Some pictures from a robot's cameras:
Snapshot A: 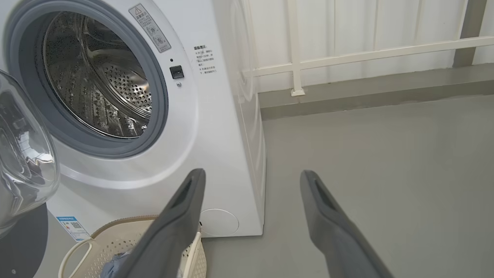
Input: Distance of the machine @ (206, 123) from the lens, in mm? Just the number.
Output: 451
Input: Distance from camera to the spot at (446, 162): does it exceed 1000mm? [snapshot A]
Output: no
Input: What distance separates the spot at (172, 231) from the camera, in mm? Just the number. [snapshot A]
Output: 70
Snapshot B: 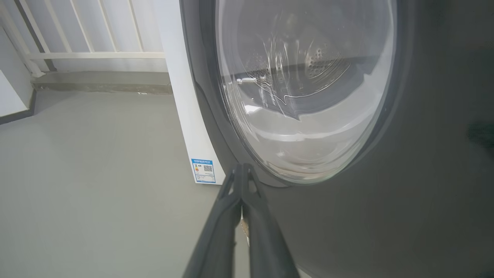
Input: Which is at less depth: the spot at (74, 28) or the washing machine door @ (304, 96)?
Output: washing machine door @ (304, 96)
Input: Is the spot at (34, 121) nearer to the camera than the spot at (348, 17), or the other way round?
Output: spot at (348, 17)
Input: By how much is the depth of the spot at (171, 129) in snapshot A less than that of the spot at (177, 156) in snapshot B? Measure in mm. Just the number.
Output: 273
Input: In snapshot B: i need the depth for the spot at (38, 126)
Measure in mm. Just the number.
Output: 931
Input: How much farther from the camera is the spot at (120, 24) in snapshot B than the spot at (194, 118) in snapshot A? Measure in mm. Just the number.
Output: 600
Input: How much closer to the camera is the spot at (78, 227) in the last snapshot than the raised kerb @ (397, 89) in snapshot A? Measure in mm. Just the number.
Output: 594
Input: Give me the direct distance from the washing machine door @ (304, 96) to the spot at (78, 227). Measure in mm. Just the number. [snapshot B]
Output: 708
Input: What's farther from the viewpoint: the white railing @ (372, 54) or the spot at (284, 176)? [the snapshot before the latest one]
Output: white railing @ (372, 54)
